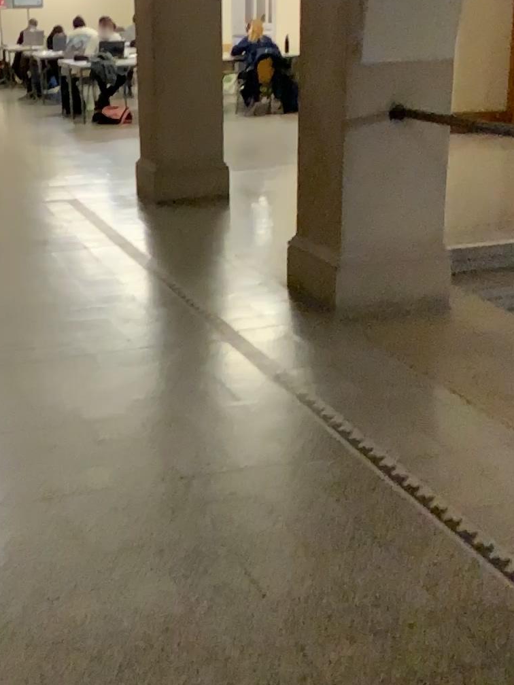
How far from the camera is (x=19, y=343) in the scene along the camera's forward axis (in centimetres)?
469

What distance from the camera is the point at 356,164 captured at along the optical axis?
16.5 feet

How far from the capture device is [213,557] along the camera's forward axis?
2.93 metres

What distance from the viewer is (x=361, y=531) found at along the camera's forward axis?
10.1ft

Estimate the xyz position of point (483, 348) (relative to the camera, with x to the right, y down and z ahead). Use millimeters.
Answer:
(947, 28, 4634)

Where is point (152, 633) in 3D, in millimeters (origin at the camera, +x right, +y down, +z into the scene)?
(-251, 703, 2569)

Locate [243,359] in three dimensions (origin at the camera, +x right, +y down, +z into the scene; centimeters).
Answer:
(-5, 7, 451)

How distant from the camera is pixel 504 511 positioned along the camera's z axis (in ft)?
10.4

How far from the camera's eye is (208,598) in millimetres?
2728

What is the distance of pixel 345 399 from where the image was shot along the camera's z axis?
4061 millimetres

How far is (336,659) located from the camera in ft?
8.11

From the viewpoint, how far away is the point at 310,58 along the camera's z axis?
500 cm
